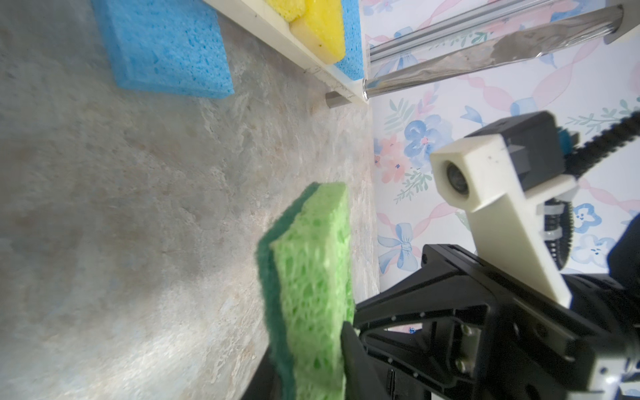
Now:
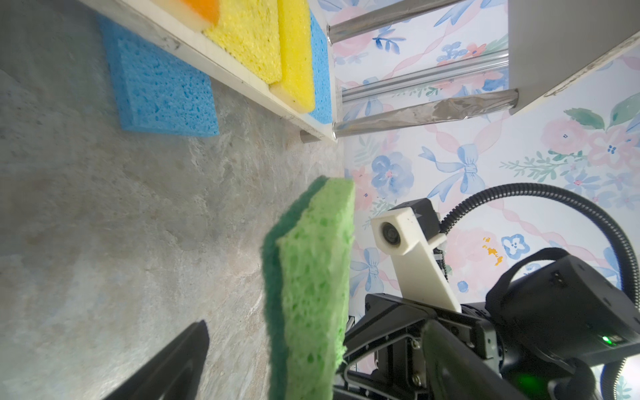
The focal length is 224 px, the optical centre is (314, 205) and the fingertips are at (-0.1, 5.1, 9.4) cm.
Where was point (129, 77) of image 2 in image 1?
[116, 16]
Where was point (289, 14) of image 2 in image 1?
out of view
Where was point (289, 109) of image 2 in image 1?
[314, 58]
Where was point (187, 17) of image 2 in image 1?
out of view
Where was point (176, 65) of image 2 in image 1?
[175, 3]
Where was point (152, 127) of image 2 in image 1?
[152, 81]
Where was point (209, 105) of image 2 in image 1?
[220, 57]
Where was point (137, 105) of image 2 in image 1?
[130, 53]
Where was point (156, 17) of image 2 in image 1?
out of view
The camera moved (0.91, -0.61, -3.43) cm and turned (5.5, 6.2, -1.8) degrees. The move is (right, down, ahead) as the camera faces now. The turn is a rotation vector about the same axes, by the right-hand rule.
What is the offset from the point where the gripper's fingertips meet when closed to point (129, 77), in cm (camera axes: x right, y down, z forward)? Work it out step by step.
In image 1: (116, 16)
Lens distortion: small
With the camera's turn undone = (116, 16) rotated by (-5.5, -6.2, 1.8) degrees = (93, 27)
Shift in y = 27 − 77 = -50 px
Pixels from centre = 27 − 205 = -178 px
Depth = (focal length × move down − pixels from centre × move ahead) / shift = (224 × (-0.61) − (-178) × (-3.43)) / (-50) = (-136.64 − 610.54) / (-50) = -747.18 / (-50) = 14.9 cm
Right of the camera ≈ -12.3 cm
Down from the camera ≈ -7.9 cm
Offset = (right, down, depth) − fingertips = (-12.3, -7.9, 14.9) − (-0.1, 5.1, 9.4) = (-12.2, -13.0, 5.5) cm
Between the fingers? no
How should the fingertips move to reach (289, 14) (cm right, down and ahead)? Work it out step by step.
In image 1: out of view, so can't triangulate
Depth by eye ≈ 21.8 cm
Right of the camera ≈ -2.5 cm
Down from the camera ≈ -17.4 cm
Offset = (right, down, depth) − fingertips = (-2.5, -17.4, 21.8) − (-0.1, 5.1, 9.4) = (-2.4, -22.5, 12.4) cm
Between the fingers? no
